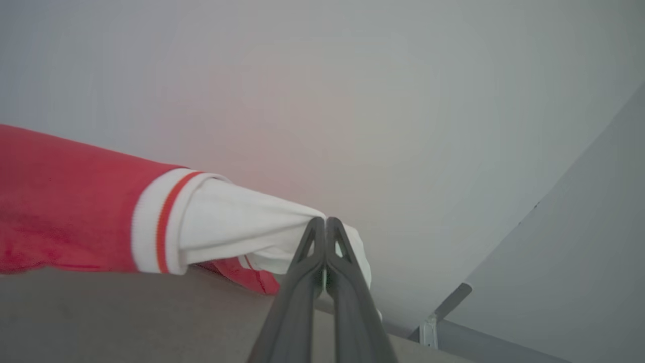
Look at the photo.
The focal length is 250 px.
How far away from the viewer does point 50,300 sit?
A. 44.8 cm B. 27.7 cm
B
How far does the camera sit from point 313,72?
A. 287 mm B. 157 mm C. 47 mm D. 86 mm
A
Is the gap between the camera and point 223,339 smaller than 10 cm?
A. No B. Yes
A
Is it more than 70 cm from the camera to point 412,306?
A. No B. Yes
A
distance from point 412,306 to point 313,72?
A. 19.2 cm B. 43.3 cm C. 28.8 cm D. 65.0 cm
B
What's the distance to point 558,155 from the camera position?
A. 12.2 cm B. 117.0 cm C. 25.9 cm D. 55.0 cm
C
